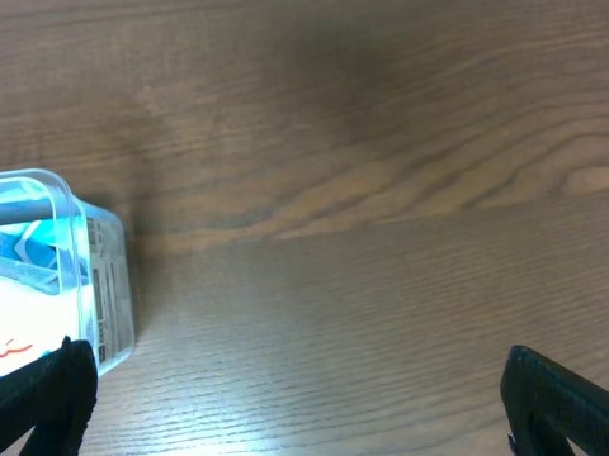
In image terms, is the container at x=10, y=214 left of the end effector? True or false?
true
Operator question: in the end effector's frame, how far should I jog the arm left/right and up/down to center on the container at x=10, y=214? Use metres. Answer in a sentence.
It's 0.194 meters to the left and 0.035 meters down.
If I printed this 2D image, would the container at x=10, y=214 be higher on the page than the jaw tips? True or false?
True.
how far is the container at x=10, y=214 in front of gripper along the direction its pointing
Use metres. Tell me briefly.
Something like 0.179 meters.
